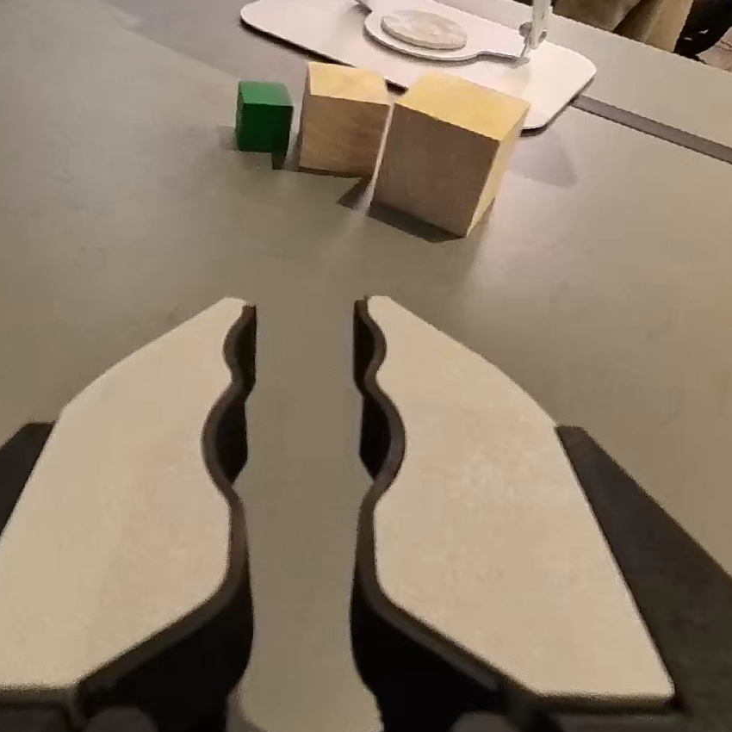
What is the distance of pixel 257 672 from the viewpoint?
0.173 metres

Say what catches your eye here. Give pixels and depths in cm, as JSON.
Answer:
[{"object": "white stand", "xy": [421, 41], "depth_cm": 47.2}, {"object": "small green cube", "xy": [263, 114], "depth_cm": 33.9}, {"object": "big plain wooden cube", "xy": [448, 153], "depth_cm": 31.1}]

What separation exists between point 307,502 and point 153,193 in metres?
0.174

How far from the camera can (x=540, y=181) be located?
0.386m

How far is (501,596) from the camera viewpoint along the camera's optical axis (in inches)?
2.87

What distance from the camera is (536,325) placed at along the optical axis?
297 mm

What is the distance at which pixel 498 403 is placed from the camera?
100mm

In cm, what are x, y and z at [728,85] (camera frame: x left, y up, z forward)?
(-27.4, 21.4, 55.4)

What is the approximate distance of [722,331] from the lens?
32.0 centimetres

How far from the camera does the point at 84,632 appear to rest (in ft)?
0.215

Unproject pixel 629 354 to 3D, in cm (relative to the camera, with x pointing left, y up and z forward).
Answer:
(-10.7, 0.4, 29.5)

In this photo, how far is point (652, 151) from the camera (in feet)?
1.454
